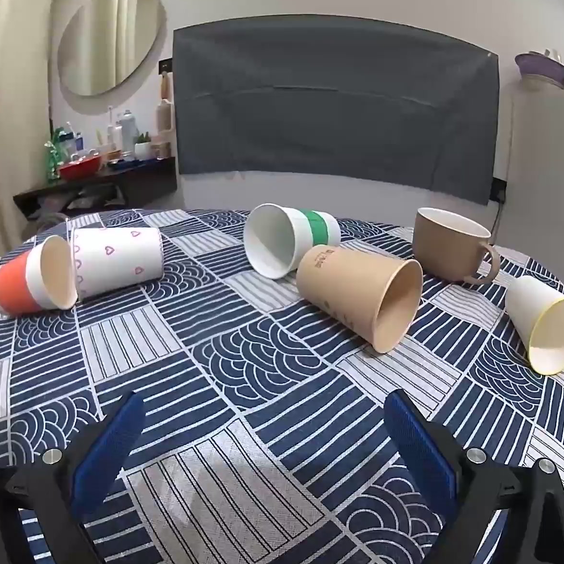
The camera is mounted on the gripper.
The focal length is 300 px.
* **width of the brown paper cup at (372,293):** 5.6cm
* **depth to the blue-and-white patterned cloth at (265,491):** 12.4cm
